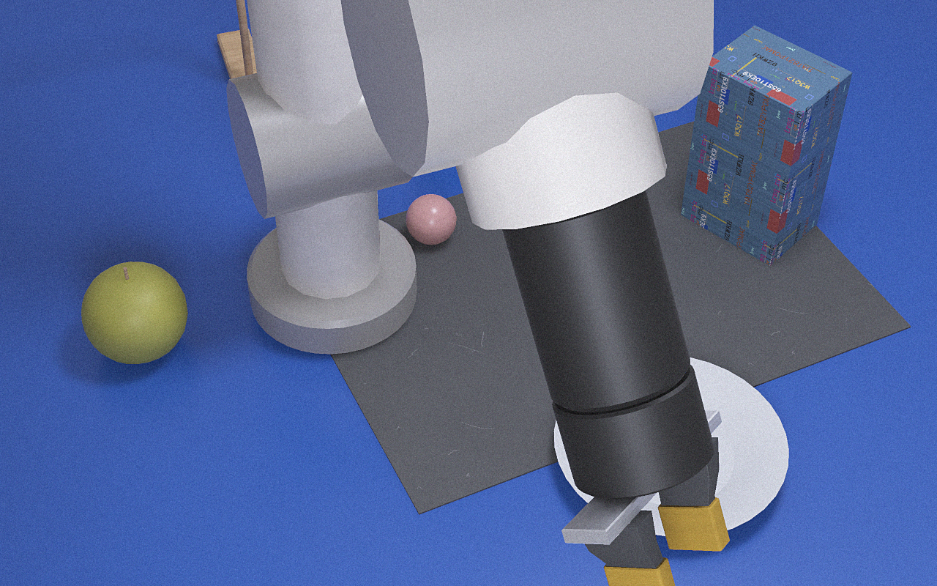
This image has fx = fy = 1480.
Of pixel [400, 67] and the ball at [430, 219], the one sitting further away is the ball at [430, 219].
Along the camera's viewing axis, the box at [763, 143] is 1.09m out.
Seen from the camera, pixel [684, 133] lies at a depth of 1.28m.
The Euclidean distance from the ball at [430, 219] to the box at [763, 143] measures 0.26m.
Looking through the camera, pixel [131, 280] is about 1.05m away.
